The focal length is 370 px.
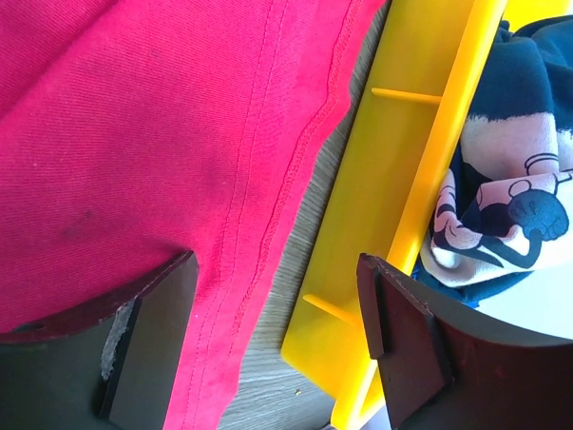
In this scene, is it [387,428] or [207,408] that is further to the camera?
[387,428]

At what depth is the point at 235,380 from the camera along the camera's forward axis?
0.200m

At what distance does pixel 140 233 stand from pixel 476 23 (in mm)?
175

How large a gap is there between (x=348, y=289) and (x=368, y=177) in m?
0.064

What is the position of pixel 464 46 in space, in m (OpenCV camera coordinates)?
(0.084, -0.080, 0.176)

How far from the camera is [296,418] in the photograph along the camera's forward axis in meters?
0.301

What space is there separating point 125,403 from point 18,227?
0.053 metres

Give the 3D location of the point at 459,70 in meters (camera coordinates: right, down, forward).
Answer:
(0.082, -0.068, 0.176)

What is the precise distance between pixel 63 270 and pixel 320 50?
0.436 feet

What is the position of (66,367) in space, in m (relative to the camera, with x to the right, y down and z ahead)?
(-0.038, 0.027, 0.064)

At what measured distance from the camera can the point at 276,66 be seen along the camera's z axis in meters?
0.147

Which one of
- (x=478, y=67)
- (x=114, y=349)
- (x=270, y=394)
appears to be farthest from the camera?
(x=270, y=394)

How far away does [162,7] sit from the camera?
103mm

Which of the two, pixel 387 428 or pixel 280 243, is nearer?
pixel 280 243

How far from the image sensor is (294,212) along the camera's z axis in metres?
0.192

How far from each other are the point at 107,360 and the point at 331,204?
164 mm

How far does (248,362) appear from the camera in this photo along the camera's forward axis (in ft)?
0.705

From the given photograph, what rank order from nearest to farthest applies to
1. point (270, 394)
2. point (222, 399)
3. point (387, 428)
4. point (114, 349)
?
point (114, 349) → point (222, 399) → point (270, 394) → point (387, 428)

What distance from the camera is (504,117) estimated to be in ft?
0.582

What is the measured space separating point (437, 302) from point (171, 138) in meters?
0.093

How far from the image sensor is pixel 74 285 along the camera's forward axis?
0.112 meters

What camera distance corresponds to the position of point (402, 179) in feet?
0.638
